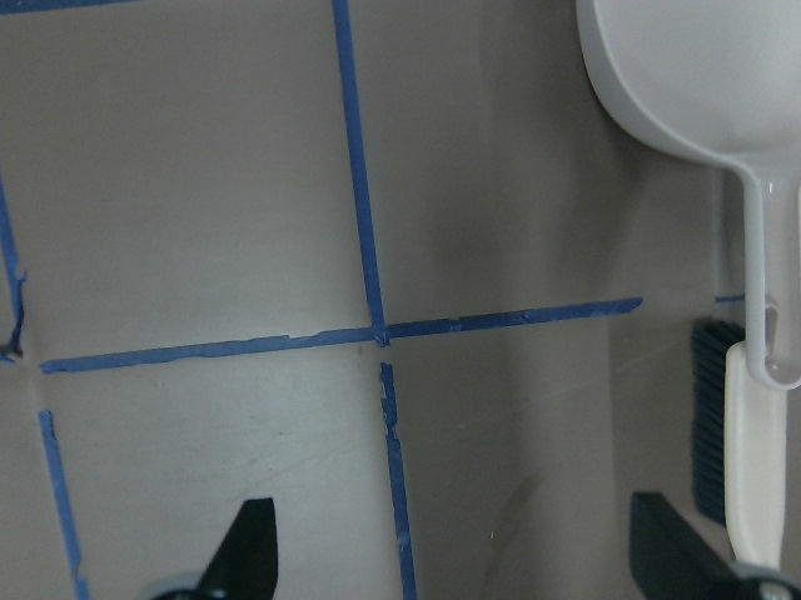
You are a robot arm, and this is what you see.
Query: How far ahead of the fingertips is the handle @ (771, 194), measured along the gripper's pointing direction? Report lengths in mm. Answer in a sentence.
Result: Ignoring sideways offset, the handle @ (771, 194) is ahead of the fingertips along the approach axis by 184 millimetres.
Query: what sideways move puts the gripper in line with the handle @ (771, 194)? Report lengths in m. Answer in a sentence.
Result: Lining my fingers up with the handle @ (771, 194) takes a sideways move of 0.196 metres right.
